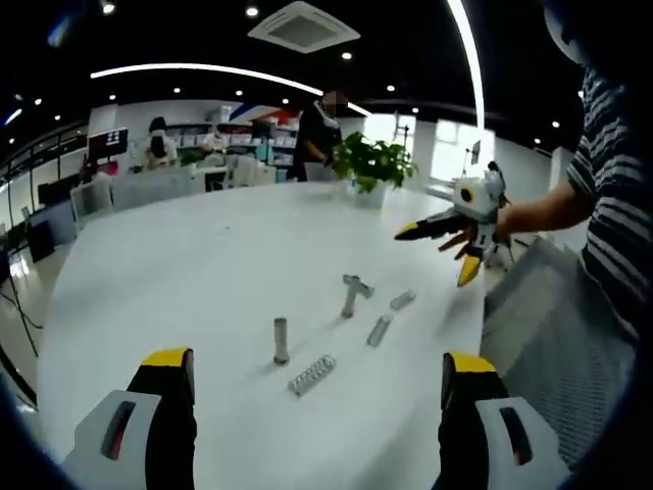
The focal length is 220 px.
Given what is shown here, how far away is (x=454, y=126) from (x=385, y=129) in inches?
69.37

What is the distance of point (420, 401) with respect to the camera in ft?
0.525

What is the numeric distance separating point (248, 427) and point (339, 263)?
326 millimetres

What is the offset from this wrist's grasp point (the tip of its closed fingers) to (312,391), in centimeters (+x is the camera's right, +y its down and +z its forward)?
(-1.3, 7.1, 5.7)

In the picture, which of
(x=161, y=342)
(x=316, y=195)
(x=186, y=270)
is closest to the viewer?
(x=161, y=342)

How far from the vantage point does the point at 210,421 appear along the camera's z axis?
12.4 cm

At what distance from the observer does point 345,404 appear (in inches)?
6.35

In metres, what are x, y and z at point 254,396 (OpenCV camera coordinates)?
(-0.063, 0.131, 0.159)

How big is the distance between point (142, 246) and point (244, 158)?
2554 millimetres

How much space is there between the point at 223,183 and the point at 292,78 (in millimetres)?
3120

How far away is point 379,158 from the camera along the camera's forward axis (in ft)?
2.749

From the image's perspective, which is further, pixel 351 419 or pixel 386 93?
pixel 386 93

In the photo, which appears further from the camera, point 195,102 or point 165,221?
point 195,102

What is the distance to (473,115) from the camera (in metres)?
3.146

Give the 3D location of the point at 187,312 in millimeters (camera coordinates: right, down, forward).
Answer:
(-182, 80, 241)

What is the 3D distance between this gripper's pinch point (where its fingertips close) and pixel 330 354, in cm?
11.5

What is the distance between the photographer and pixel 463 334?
9.68 inches

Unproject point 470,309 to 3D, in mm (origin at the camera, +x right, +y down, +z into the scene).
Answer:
(253, 97, 298)

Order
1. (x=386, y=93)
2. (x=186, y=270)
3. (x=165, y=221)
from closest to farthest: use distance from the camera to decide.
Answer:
(x=186, y=270) → (x=165, y=221) → (x=386, y=93)

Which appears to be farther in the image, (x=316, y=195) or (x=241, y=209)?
(x=316, y=195)

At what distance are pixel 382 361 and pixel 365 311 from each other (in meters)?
0.088

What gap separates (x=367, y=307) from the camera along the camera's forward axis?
0.980 feet

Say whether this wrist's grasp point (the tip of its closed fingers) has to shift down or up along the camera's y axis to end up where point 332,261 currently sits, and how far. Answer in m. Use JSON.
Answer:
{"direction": "up", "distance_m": 0.041}

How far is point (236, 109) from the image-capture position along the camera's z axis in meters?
3.904

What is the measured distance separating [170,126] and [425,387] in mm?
5110

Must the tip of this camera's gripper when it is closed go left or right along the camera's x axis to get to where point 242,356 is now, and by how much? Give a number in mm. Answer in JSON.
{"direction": "left", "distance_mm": 89}

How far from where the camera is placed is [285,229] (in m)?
0.569
